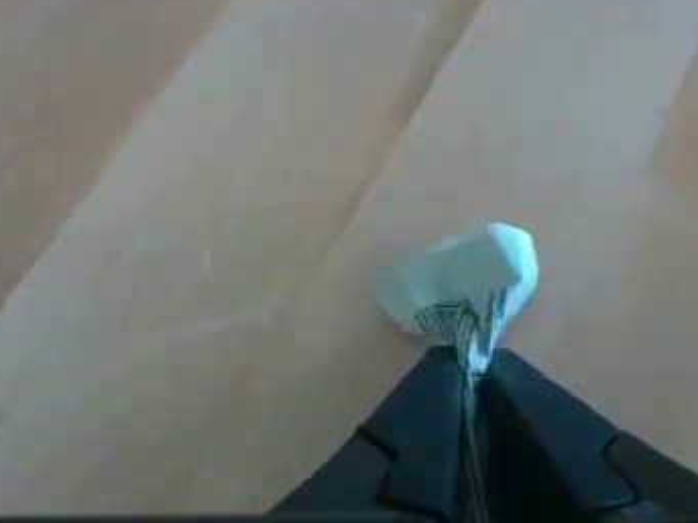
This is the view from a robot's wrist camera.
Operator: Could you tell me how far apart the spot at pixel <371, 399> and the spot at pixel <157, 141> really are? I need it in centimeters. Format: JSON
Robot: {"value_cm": 6.4}
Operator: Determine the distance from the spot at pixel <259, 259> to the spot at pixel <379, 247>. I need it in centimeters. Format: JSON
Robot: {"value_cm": 2.1}
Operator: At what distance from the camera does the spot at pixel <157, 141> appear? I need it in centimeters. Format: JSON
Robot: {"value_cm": 13.0}
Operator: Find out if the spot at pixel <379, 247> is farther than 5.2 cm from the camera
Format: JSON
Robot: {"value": true}
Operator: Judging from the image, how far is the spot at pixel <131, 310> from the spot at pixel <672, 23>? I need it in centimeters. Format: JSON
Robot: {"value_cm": 11.8}
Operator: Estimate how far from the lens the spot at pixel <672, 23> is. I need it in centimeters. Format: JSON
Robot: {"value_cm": 12.9}
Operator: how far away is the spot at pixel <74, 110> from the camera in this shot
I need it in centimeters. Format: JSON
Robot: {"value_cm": 13.4}
